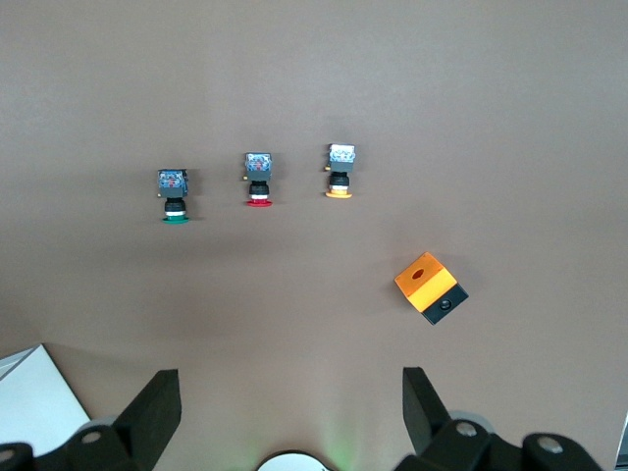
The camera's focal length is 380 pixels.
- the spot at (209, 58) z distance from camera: 20 in
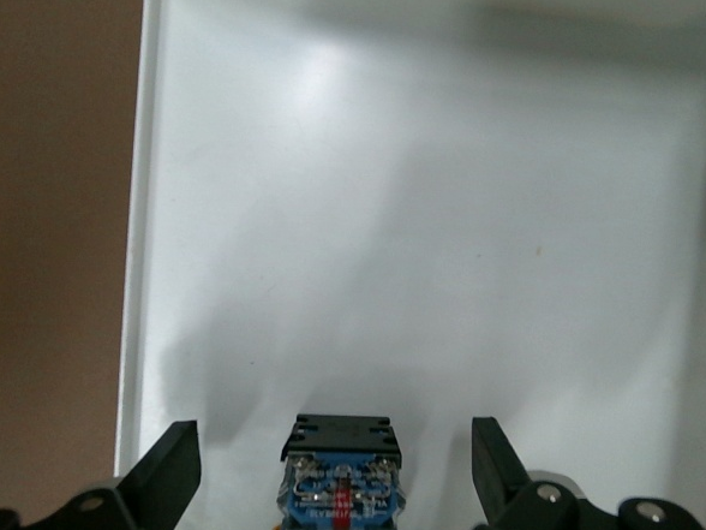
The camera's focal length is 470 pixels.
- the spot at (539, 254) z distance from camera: 7 in
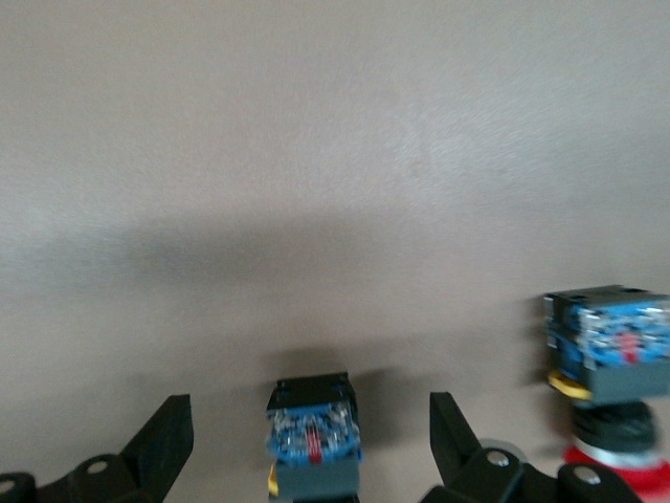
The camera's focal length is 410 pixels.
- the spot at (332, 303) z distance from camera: 7 in
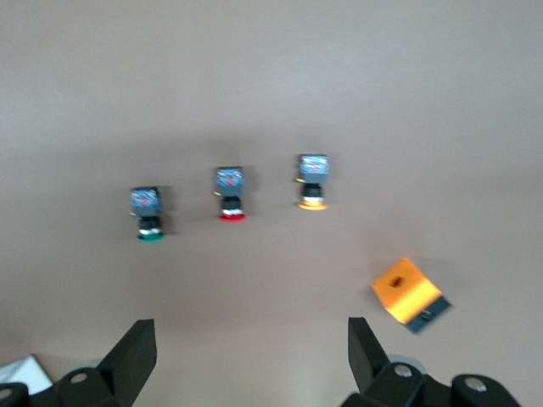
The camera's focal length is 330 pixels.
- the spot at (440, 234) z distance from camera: 20 in
